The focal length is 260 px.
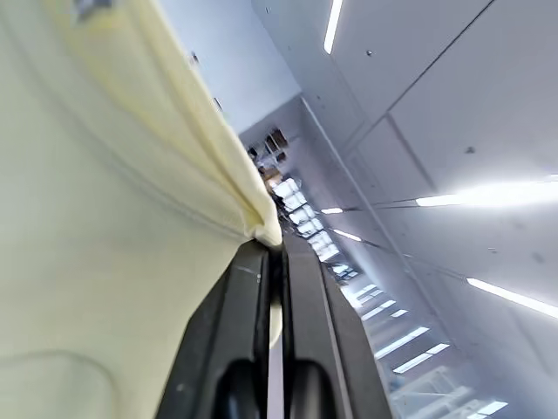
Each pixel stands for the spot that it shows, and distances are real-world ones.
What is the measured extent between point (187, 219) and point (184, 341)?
0.193ft

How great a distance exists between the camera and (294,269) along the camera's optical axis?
7.1cm

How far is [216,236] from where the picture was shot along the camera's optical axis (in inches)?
4.09

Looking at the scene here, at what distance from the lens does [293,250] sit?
0.077 metres

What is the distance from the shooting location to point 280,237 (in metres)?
0.081

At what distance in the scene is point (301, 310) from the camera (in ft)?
0.199

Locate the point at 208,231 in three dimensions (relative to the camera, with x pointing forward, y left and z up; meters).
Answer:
(0.105, 0.028, -0.003)

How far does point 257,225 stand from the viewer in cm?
8.2

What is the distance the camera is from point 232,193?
0.085 meters

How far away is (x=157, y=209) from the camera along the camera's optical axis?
0.112m

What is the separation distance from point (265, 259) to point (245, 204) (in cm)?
1.9

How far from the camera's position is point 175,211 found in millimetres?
109

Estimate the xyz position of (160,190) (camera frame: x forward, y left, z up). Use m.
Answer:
(0.108, 0.048, 0.013)

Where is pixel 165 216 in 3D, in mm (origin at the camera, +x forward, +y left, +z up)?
(111, 48, 3)
